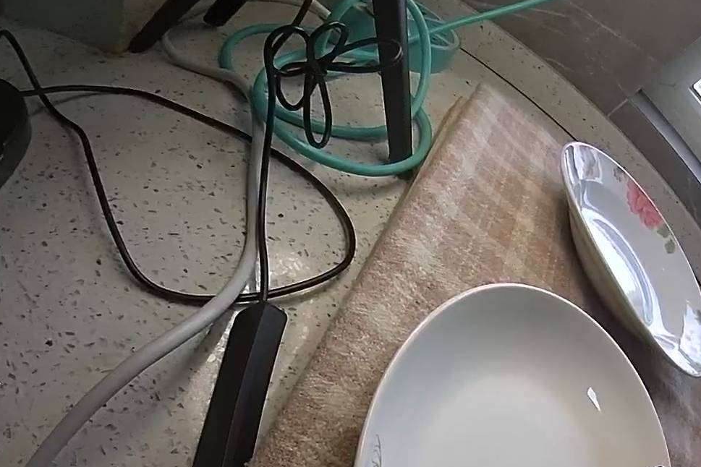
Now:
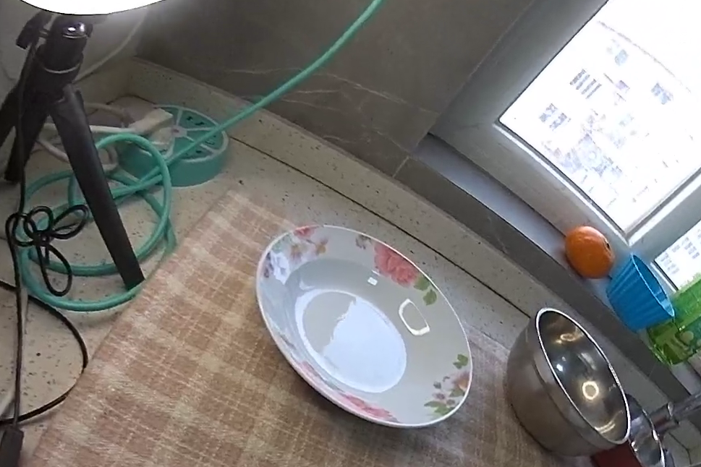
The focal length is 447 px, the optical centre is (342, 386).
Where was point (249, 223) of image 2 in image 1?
[511, 125]
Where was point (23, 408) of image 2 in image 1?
[269, 282]
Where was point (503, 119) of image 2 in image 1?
[696, 87]
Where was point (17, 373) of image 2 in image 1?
[259, 233]
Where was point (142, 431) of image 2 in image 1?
hidden
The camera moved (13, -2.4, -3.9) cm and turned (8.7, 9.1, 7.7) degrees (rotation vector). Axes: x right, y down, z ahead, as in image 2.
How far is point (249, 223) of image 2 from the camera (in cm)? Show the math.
Match in image 1: (511, 125)
Lens distortion: too large to triangulate
Estimated depth: about 34.9 cm
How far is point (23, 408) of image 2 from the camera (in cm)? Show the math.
Match in image 1: (269, 282)
Lens distortion: too large to triangulate
Estimated depth: about 22.5 cm
